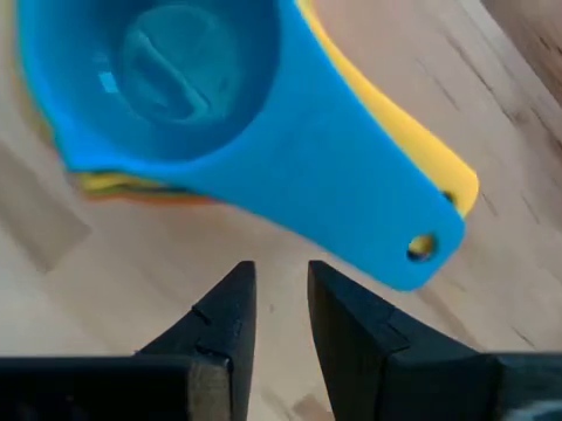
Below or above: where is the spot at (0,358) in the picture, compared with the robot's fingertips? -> Below.
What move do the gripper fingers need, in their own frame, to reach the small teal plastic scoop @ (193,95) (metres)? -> Left: 0.027 m, up: 0.049 m, forward: 0.022 m.
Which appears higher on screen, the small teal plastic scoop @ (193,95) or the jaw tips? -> The small teal plastic scoop @ (193,95).
